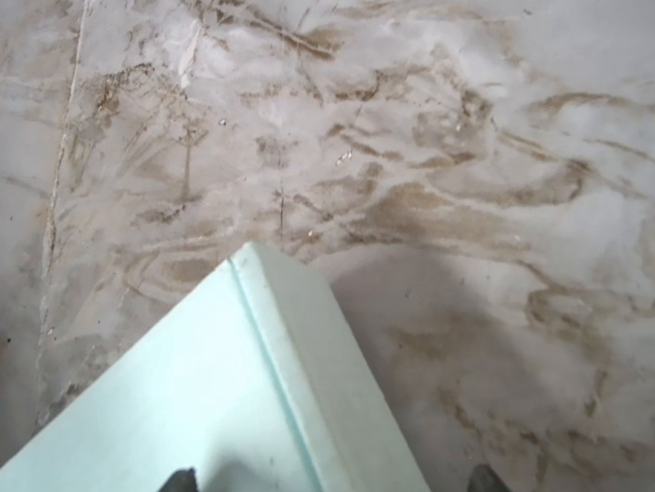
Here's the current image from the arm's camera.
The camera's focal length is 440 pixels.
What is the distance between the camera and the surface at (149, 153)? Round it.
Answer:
21 centimeters
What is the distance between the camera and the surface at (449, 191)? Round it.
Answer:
14 centimeters
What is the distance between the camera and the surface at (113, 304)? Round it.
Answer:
20 centimeters
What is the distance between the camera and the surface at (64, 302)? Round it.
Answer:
21 centimeters
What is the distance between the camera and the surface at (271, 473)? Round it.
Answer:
9 centimeters
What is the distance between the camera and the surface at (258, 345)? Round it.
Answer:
10 centimeters
